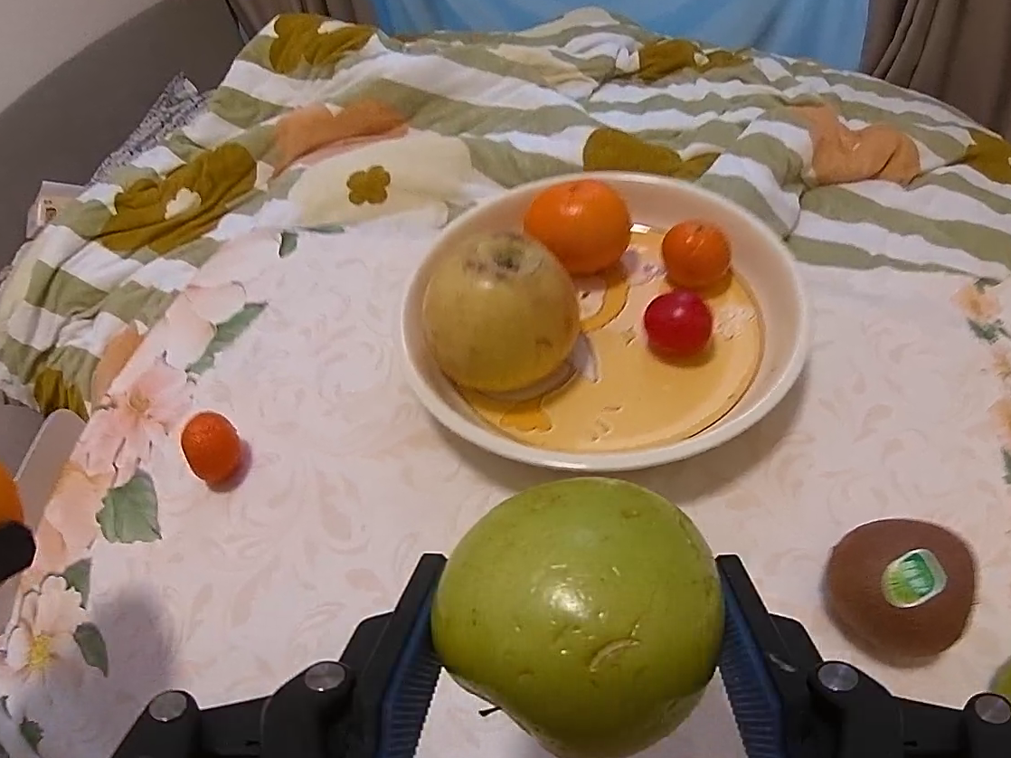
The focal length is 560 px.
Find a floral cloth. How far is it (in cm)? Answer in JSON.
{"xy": [324, 535], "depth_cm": 23.1}
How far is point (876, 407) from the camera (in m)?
0.249
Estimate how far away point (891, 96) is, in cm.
85.2
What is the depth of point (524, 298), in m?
0.219
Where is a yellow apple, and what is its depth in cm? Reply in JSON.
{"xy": [502, 314], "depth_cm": 21.8}
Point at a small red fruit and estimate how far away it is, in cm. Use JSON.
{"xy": [678, 323], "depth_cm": 24.7}
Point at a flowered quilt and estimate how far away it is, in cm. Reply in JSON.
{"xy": [486, 83], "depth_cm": 78.7}
